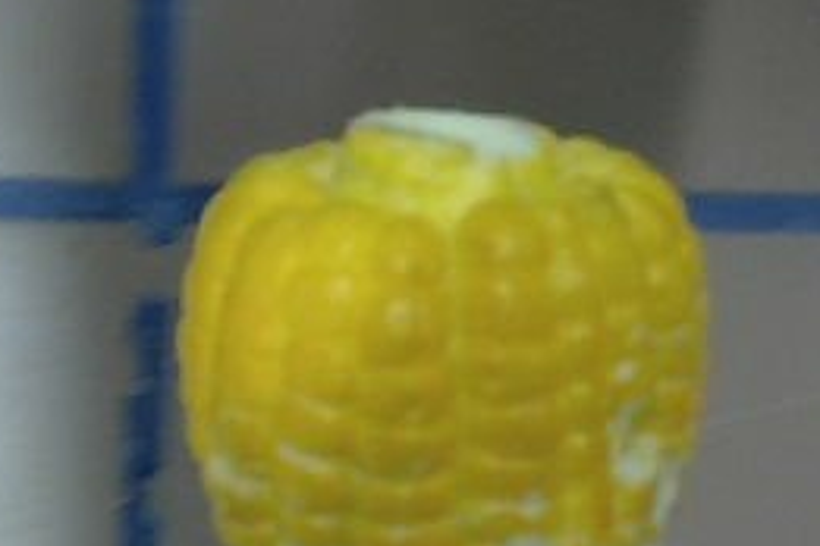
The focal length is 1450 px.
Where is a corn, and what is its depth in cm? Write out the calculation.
Pixel: (447, 309)
Edges: (208, 492), (673, 492)
Size in pixels = 673 - 208 = 465 px
Real size ~ 4.6 cm
Depth = focal length * real size / size in pixels = 1450 * 4.6 / 465 = 14.3 cm
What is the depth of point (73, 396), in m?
0.334
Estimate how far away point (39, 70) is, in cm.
31.3
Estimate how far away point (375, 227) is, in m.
0.139
